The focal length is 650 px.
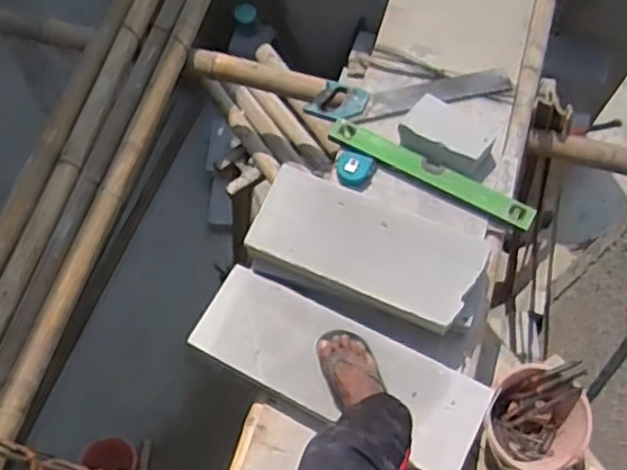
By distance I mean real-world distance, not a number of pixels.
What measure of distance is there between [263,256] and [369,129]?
0.420 meters

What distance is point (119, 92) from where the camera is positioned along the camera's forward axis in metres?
1.662

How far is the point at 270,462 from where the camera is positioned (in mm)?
1281

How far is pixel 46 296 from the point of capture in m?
1.475

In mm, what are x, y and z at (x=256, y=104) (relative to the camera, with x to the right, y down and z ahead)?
(-169, -391, 1942)

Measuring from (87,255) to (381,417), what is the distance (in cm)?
88.3

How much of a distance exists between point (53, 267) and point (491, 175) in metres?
1.041

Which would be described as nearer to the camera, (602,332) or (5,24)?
(5,24)

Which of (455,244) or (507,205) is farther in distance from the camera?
(507,205)

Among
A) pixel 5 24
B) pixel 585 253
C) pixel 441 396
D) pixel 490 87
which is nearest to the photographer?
pixel 441 396

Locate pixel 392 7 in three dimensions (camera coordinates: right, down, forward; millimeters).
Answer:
(205, -588, 1681)

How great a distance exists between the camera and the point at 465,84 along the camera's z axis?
1586mm

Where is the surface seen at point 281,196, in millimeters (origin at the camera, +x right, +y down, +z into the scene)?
(-68, -82, 1372)

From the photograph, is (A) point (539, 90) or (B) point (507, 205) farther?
(A) point (539, 90)

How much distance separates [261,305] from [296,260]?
119 mm

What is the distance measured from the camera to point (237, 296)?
135.8 centimetres

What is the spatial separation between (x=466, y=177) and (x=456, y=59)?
34.8cm

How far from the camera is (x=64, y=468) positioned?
1.028 metres

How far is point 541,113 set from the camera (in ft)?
5.172

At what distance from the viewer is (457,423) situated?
4.001 ft

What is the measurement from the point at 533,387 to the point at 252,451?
66.4cm

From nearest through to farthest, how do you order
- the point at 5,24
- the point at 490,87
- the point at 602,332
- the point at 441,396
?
1. the point at 441,396
2. the point at 490,87
3. the point at 5,24
4. the point at 602,332

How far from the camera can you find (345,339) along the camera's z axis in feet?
4.093
